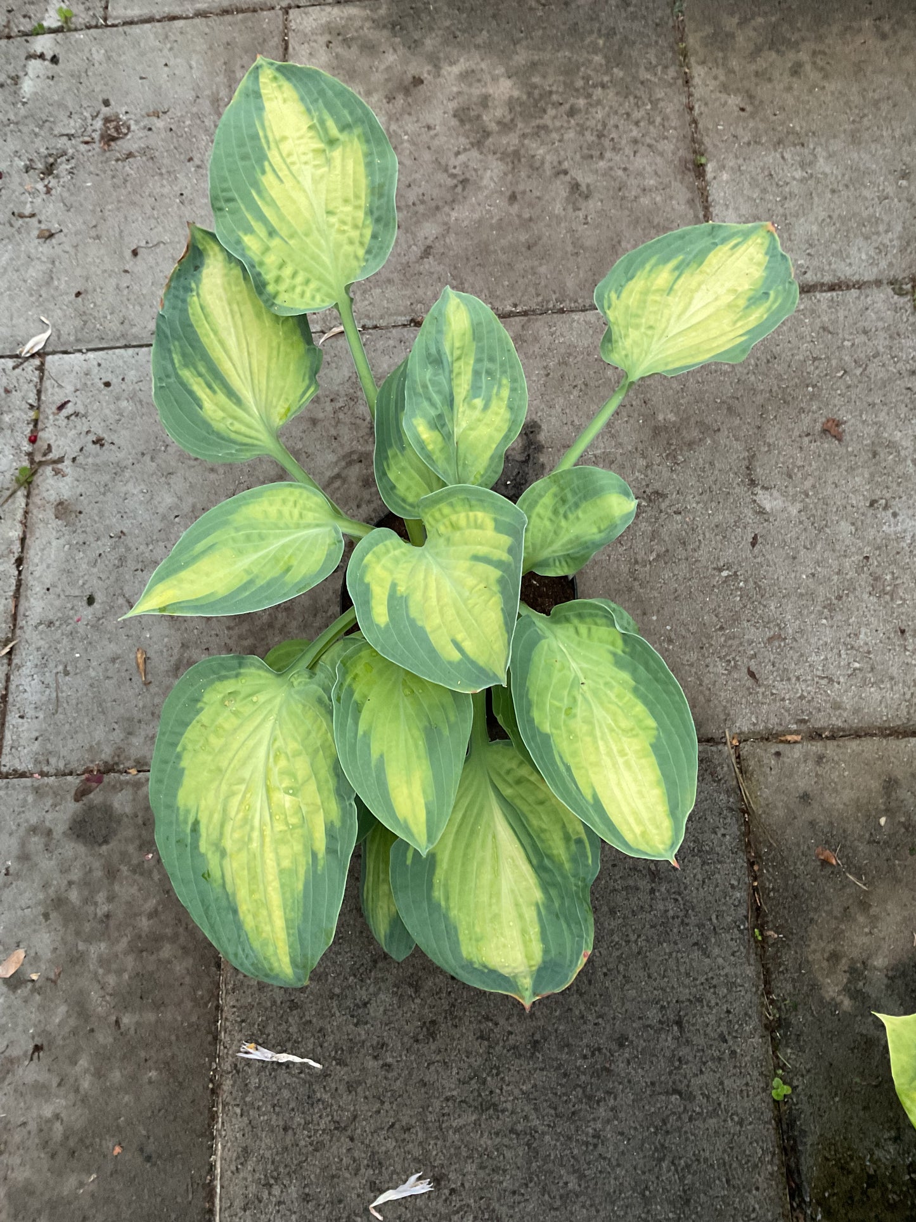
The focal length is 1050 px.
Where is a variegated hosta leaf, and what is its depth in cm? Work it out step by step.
Position in the image: (254, 813)
Edges: (232, 656), (279, 984)
Apparent size = √((279 - 232)² + (984 - 656)²) = 331 px
Real size ≈ 15.5 cm
Distance = focal length · real size / apparent size = 1050 · 15.5 / 331 = 49.2 cm
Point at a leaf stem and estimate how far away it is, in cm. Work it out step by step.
Position in the image: (358, 351)
Edges: (345, 290), (374, 418)
Apparent size = √((374 - 345)² + (418 - 290)²) = 131 px
Real size ≈ 7.4 cm
Distance = focal length · real size / apparent size = 1050 · 7.4 / 131 = 59.3 cm
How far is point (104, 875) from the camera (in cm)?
70.6
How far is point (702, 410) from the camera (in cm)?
78.3
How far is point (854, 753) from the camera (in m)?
0.710
